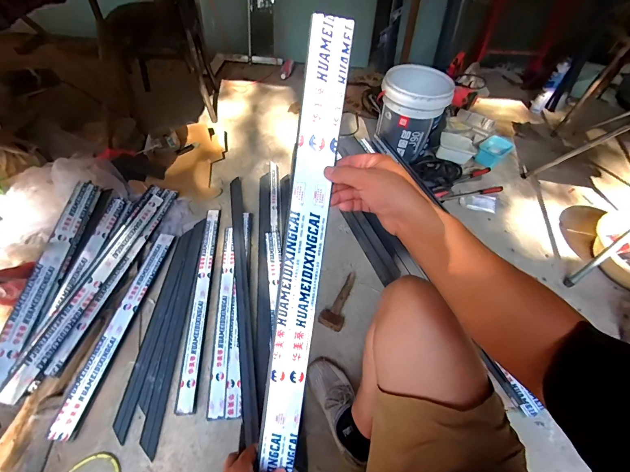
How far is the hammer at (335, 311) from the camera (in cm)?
106.5
